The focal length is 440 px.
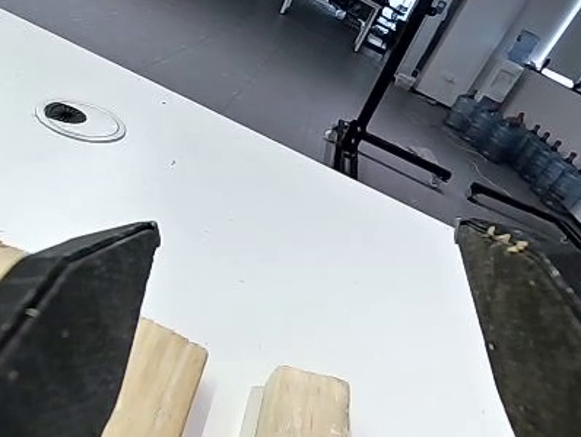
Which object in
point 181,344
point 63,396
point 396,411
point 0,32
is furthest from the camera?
point 0,32

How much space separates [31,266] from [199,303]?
0.18 metres

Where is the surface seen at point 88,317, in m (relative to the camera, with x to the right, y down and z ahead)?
(-0.033, 0.016, 0.072)

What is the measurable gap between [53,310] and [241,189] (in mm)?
296

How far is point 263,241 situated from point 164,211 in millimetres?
71

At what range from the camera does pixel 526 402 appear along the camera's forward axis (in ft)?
0.24

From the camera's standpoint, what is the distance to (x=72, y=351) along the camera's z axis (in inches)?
2.66

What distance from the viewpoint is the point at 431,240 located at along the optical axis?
1.414ft

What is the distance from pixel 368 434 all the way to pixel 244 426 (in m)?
0.07

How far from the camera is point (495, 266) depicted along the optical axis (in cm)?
8.2

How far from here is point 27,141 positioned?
28.8 cm

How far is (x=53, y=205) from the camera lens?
25.2 centimetres

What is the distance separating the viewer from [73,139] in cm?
31.2

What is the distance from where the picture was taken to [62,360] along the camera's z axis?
0.214 ft

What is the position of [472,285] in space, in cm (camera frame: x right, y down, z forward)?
(3.8, 1.4, 9.4)

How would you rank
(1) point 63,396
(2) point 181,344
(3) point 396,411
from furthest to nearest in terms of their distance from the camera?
(3) point 396,411, (2) point 181,344, (1) point 63,396

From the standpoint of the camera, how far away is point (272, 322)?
253 mm

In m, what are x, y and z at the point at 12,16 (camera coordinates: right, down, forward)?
(-0.272, -0.197, 0.427)

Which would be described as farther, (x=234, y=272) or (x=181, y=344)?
(x=234, y=272)

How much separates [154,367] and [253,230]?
0.515 ft

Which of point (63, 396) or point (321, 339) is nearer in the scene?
point (63, 396)

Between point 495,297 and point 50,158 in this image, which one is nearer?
point 495,297
